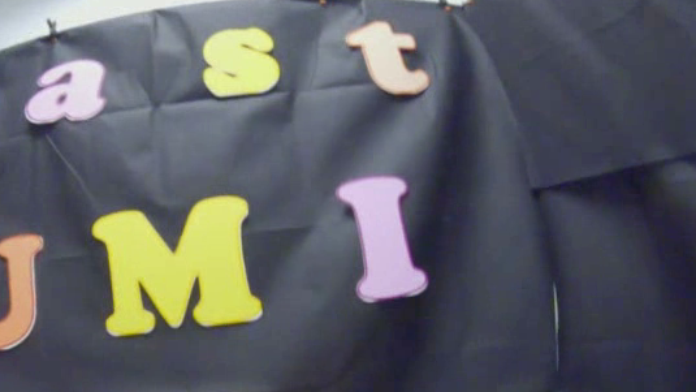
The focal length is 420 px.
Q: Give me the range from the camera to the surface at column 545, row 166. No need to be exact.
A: 37in
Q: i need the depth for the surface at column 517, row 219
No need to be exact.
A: 37in
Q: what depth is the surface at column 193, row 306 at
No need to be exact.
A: 31in
